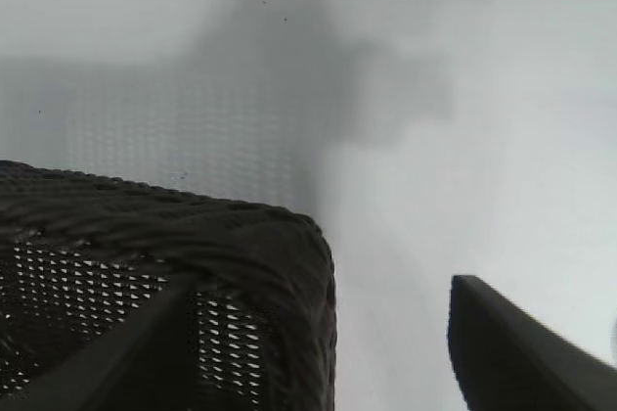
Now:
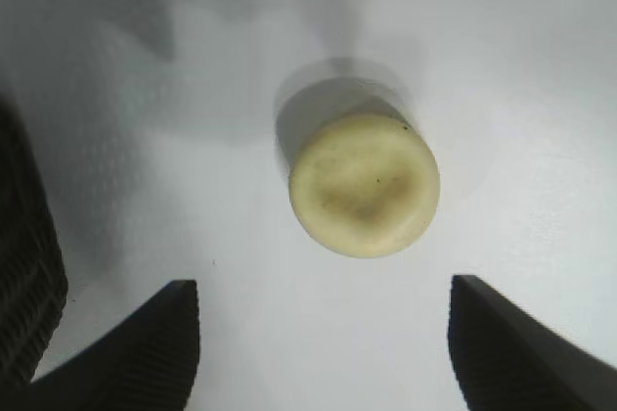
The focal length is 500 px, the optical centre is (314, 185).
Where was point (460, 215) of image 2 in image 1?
out of view
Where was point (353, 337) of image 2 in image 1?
out of view
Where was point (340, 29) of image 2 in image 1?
out of view
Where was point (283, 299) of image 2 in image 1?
out of view
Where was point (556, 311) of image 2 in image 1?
out of view
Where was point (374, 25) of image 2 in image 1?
out of view
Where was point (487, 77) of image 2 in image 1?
out of view
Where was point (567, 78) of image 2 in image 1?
out of view
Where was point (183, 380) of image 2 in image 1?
on the gripper
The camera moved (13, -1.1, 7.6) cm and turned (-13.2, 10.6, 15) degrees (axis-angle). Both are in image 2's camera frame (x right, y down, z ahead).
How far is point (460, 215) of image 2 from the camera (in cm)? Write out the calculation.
In image 1: out of view, so can't triangulate
Estimated depth: about 21.9 cm
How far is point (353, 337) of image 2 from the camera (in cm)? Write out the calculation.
In image 1: out of view, so can't triangulate
Estimated depth: about 24.9 cm
